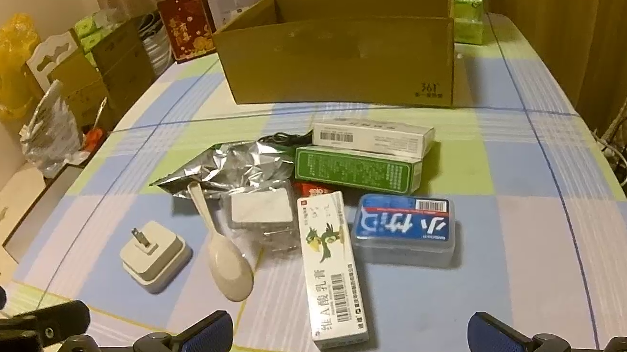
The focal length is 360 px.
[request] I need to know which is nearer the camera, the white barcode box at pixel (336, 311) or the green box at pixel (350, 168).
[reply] white barcode box
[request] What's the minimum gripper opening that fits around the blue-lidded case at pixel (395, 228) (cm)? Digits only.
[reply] 5.8
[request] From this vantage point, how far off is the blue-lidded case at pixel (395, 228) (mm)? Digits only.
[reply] 289
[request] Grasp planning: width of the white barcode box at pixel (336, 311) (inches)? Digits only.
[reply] 1.5
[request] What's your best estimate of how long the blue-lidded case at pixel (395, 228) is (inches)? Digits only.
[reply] 3.3
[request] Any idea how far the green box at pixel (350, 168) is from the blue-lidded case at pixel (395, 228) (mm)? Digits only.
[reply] 76
